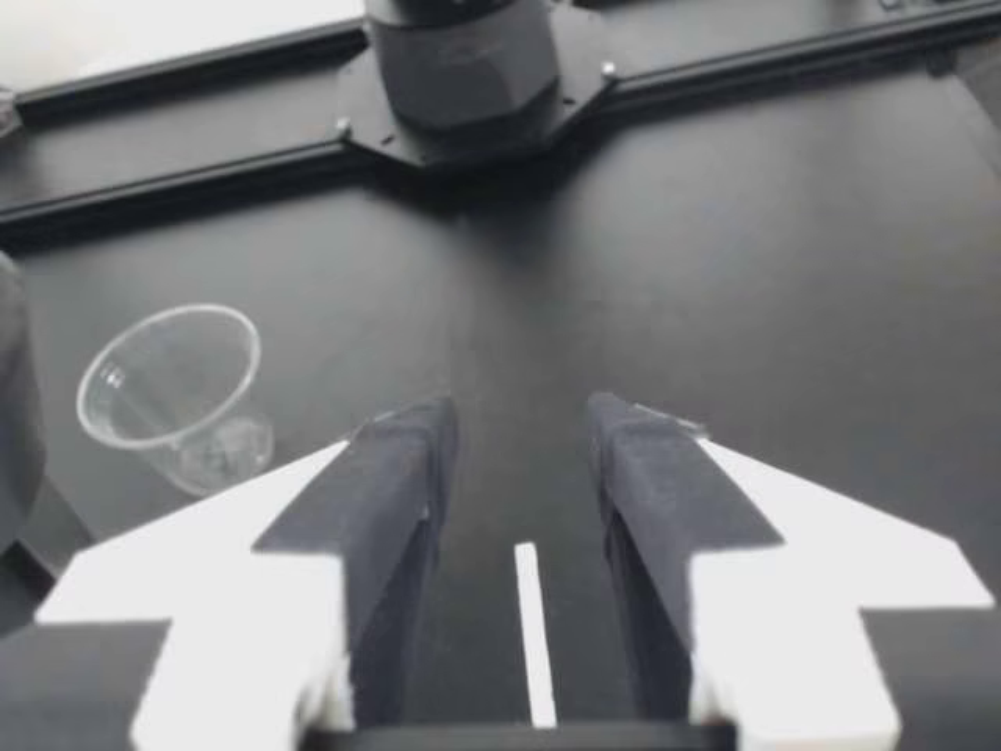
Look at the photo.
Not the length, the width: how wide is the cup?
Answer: about 82 millimetres
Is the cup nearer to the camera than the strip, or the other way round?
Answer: the strip
